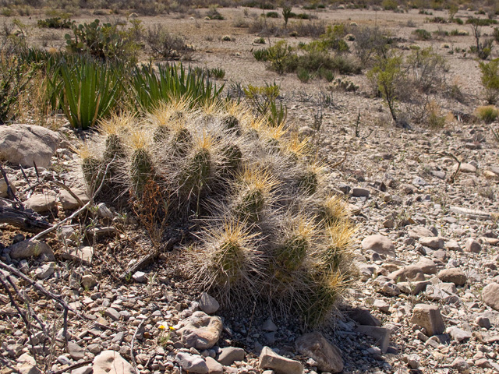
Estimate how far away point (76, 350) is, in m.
2.070
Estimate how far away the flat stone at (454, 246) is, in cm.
439.8
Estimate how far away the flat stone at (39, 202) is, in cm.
313.7
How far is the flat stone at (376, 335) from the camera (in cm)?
300.0
